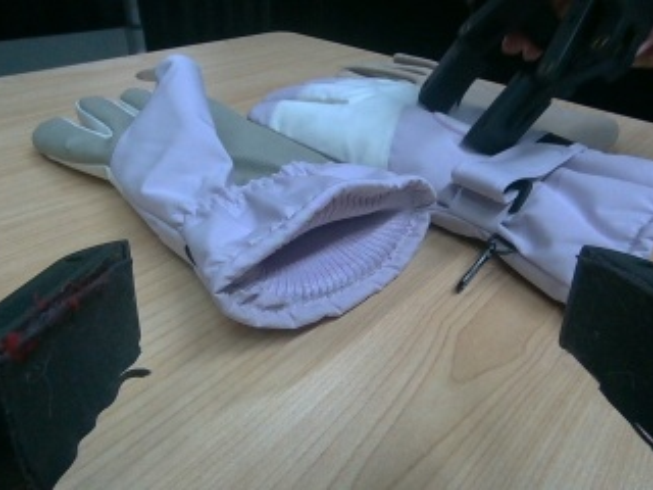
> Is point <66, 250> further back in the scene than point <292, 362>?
Yes
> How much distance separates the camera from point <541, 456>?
Estimated at 138 mm.
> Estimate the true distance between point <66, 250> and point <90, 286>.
Straight line: 158 mm.
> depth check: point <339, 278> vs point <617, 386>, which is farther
That's point <339, 278>.
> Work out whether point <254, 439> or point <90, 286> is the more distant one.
Probably point <254, 439>.
